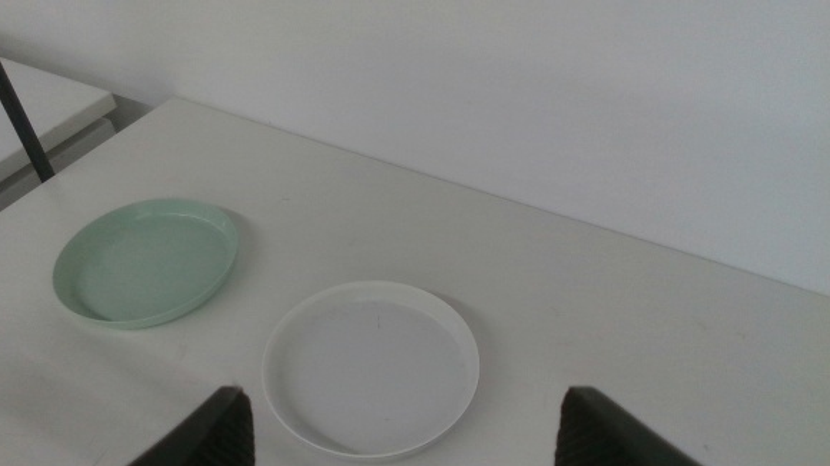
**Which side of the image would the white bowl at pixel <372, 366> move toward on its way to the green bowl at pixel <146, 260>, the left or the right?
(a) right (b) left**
(b)

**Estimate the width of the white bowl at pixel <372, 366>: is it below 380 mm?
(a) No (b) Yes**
(b)

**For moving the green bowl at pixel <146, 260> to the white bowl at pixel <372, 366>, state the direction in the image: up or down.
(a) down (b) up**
(a)

